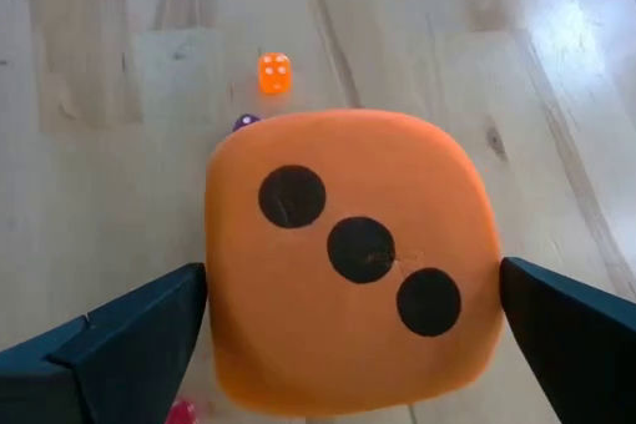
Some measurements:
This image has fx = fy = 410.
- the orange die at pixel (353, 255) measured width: 0.08 meters
